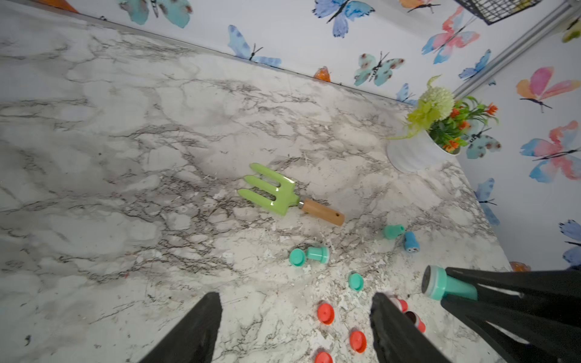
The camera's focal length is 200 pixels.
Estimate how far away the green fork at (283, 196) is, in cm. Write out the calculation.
Physical size ~ 18.8 cm
Opposite edges: (244, 176), (340, 225)
Apparent size = sqrt((340 - 244)**2 + (225 - 176)**2) = 108 px
Distance from the camera = focal length * physical size / apparent size = 200 * 18.8 / 108 = 34.8 cm
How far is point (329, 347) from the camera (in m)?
0.300
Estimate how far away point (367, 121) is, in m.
0.565
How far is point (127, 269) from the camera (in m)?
0.246
